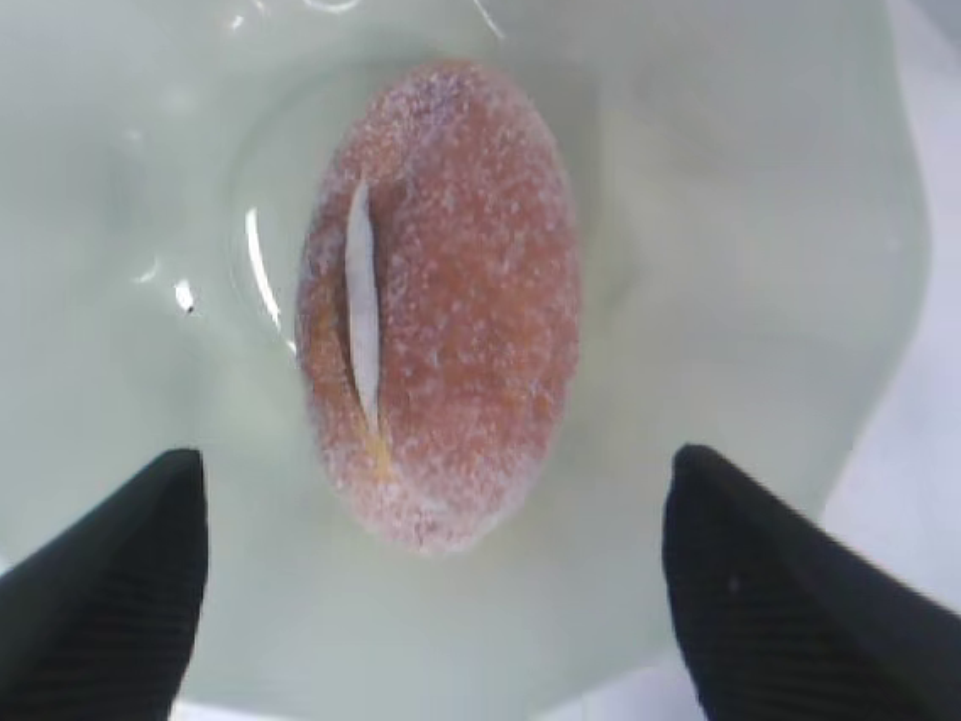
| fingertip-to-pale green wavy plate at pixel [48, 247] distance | 121 millimetres |
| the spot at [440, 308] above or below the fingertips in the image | above |
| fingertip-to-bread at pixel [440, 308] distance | 48 millimetres |
